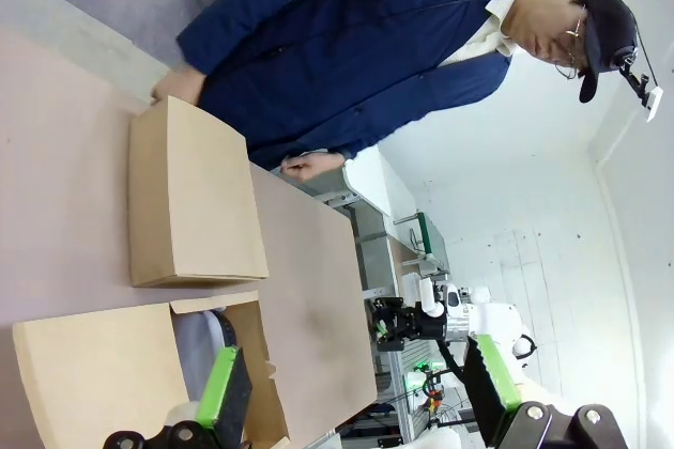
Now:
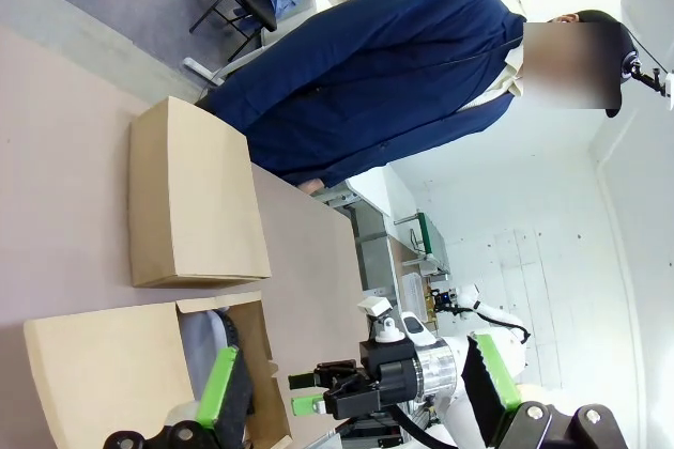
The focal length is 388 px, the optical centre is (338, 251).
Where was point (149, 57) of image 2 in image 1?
[148, 57]
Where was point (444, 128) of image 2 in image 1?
moved
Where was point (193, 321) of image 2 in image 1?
[189, 321]
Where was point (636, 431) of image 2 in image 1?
[635, 431]
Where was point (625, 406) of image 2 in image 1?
[625, 406]
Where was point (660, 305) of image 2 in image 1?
[660, 305]
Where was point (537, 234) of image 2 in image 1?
[536, 234]
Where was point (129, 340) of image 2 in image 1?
[128, 340]
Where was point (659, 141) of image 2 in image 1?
[659, 141]
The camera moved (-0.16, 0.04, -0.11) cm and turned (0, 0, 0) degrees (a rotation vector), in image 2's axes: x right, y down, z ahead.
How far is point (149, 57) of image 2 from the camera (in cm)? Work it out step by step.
In image 1: (148, 57)
Lens distortion: too large to triangulate
Depth by eye ≈ 148.6 cm
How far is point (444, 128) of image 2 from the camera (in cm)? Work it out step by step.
In image 1: it moved, so can't triangulate
Depth by eye ≈ 78.1 cm
